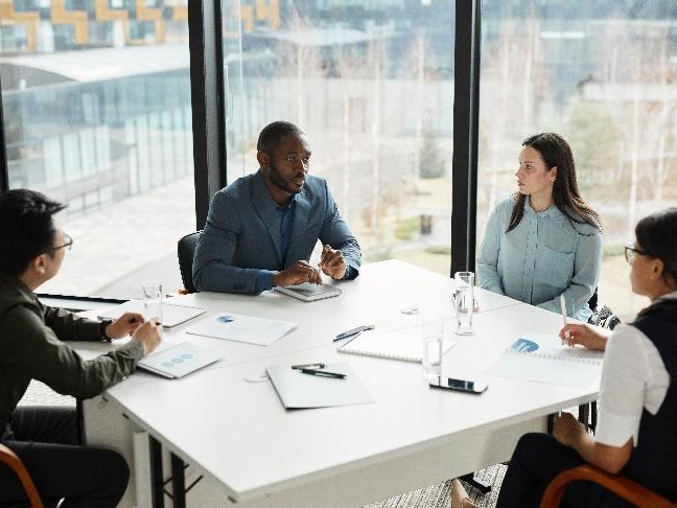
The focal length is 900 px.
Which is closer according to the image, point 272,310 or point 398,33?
point 272,310

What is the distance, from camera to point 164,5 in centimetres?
481

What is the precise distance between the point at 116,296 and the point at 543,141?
2.92 m

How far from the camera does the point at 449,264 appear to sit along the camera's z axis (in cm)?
454

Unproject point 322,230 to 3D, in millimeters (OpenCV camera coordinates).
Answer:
(-69, -100, 3824)

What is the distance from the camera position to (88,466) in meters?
2.46

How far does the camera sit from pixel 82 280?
17.7 ft

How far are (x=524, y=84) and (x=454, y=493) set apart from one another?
2.00m

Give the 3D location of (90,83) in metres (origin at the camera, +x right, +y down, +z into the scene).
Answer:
(-1.40, -0.96, 5.08)

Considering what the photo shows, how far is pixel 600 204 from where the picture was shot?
4.22 metres

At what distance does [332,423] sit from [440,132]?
2.49 meters

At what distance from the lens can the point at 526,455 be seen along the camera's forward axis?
2.43 meters

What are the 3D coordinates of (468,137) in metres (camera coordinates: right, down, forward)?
(0.62, -0.55, 4.27)

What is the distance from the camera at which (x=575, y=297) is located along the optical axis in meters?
3.47

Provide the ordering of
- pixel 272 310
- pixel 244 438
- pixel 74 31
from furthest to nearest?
pixel 74 31 → pixel 272 310 → pixel 244 438

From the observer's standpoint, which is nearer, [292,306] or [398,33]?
[292,306]

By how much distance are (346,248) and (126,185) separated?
6.48 feet

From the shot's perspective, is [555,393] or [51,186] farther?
[51,186]

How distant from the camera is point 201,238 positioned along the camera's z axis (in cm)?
353

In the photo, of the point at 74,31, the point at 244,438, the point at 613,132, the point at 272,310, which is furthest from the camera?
the point at 74,31

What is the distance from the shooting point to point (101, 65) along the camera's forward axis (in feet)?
16.5

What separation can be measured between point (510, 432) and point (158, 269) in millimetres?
2860

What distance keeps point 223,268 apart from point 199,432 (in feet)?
4.16
